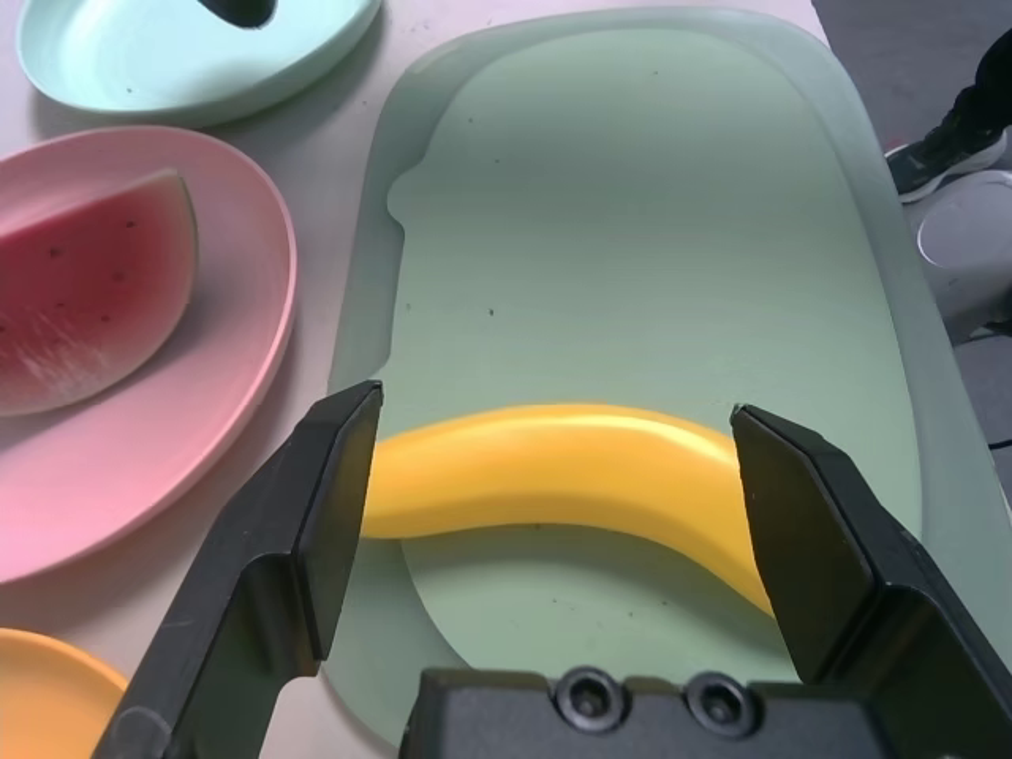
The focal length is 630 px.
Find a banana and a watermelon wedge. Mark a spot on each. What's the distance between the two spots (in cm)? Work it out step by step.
Banana: pixel (641, 473), depth: about 16.2 cm
Watermelon wedge: pixel (97, 275), depth: about 21.0 cm
Offset across the image: about 18.3 cm
Depth offset = 21.0 - 16.2 = 4.8 cm
Distance = sqrt(offset across the image^2 + depth offset^2) = sqrt(18.3^2 + 4.8^2) = 18.9 cm
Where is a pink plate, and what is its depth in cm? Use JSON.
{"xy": [92, 467], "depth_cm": 21.8}
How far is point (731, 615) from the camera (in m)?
0.17
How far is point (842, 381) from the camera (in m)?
0.20
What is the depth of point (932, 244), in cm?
38.3
